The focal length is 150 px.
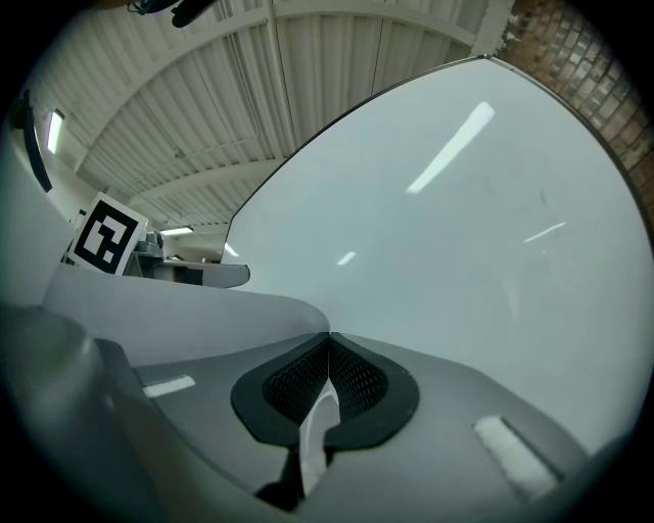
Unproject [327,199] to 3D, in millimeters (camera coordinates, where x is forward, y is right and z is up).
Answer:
(255, 0, 101)

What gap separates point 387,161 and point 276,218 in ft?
0.932

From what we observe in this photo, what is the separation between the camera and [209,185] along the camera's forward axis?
1.906 m

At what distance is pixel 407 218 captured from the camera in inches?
6.19

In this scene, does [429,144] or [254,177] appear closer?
[429,144]

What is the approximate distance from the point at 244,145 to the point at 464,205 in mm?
2106

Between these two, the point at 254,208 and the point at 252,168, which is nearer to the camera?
the point at 254,208

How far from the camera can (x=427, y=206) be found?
14.4 centimetres

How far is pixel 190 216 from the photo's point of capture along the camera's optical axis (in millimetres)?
2630

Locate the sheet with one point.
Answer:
(174, 313)

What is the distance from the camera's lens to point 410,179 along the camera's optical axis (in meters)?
0.162

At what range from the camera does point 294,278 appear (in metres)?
0.262

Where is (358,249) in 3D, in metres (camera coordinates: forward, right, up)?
(0.191, 0.038, 0.011)

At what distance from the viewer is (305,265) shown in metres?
0.252

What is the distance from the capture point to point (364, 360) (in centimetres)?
6.8

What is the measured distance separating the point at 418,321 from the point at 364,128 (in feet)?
1.082

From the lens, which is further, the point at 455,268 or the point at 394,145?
the point at 394,145

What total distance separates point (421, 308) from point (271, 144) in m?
2.016
